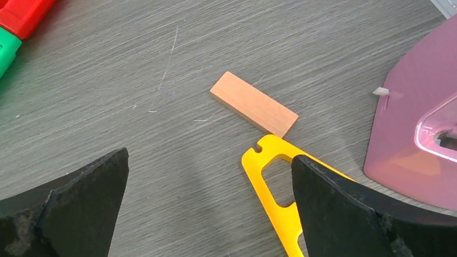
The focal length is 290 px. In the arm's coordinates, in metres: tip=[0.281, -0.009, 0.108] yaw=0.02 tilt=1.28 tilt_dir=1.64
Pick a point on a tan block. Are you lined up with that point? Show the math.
Tan block: pixel (254, 104)
Spot straight below the gripper: (232, 192)
Gap right in the image ≈ 0.022 m
Gap up in the image ≈ 0.070 m
Image right, in the arm's axes = (cos(yaw), sin(yaw)) = (cos(0.02), sin(0.02)) = (1.000, 0.020)
Image up, in the arm's axes = (-sin(yaw), cos(yaw)) = (-0.020, 1.000)
Move = gap right · image right + gap up · image up = 0.022 · (1.000, 0.020) + 0.070 · (-0.020, 1.000) = (0.021, 0.070) m
Goal = tip + move = (0.281, -0.009) + (0.021, 0.070) = (0.302, 0.061) m
Length of the move = √(0.021² + 0.070²) = 0.073 m
Lined up (within 0.02 m)? 0.073 ≥ 0.02, so no
